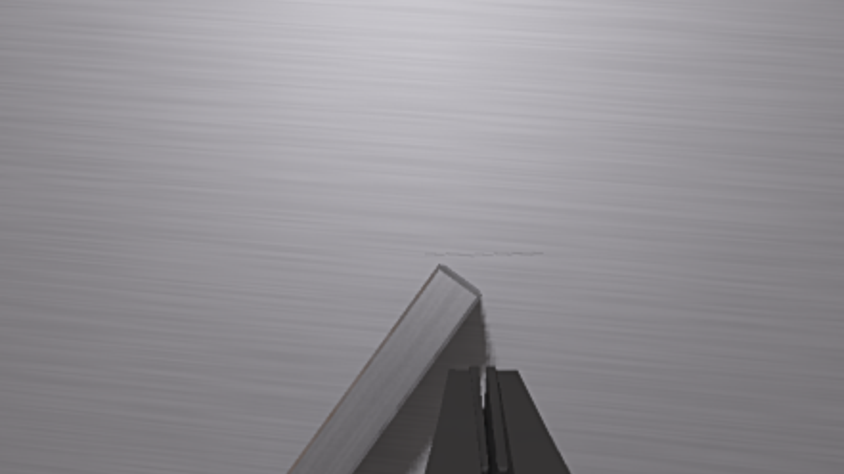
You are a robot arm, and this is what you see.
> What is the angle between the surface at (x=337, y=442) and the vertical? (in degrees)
90°
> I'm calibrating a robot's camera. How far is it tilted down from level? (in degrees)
86°
